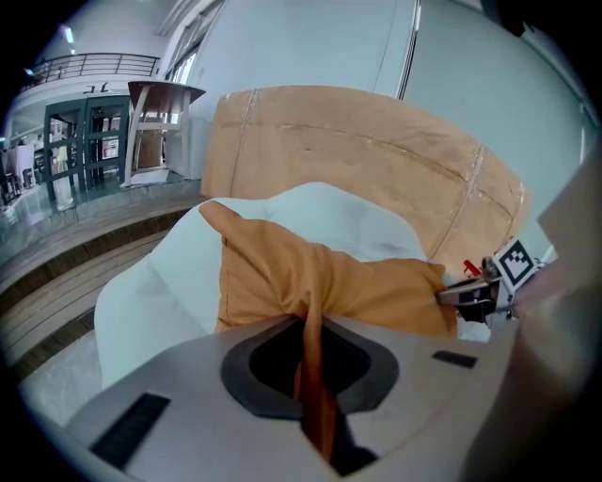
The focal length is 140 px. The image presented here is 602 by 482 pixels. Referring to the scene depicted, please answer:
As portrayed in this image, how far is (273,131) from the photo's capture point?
658 millimetres

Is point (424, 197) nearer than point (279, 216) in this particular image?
No

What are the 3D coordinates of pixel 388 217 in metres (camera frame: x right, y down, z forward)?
(0.242, -0.063, 0.358)

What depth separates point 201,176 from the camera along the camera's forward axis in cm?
102.3

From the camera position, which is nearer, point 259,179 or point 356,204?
point 356,204

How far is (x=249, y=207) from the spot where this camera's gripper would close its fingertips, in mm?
263

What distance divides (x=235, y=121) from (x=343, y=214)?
97.7 cm

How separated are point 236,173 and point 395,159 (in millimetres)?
904

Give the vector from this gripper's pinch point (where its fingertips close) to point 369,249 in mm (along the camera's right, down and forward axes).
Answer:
(161, -29, 228)

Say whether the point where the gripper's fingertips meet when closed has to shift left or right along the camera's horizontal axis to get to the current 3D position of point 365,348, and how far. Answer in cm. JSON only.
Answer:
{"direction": "right", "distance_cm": 2.4}

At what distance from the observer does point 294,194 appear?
13.17 inches

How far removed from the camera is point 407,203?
51.8 cm

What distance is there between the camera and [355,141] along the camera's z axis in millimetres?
526

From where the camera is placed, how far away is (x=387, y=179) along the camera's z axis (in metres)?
0.525

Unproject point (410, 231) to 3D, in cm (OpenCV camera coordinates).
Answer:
(31.8, -2.7, 35.7)

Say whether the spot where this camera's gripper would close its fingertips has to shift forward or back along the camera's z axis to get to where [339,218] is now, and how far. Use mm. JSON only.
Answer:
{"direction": "forward", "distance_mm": 222}

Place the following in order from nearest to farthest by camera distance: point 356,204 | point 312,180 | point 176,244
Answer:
point 176,244
point 356,204
point 312,180

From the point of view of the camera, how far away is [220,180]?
2.980 ft

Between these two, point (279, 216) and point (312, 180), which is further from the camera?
point (312, 180)

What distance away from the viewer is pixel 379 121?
448 mm

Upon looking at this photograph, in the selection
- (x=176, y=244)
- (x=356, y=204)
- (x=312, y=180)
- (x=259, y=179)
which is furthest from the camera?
(x=259, y=179)

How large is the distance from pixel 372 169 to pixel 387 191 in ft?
0.367

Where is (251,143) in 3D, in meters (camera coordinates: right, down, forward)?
(-0.306, -0.585, 0.729)

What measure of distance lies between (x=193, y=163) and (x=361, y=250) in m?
1.404

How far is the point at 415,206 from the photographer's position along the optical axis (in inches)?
19.92

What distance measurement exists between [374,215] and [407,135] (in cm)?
43.9

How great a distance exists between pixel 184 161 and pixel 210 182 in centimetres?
38.3
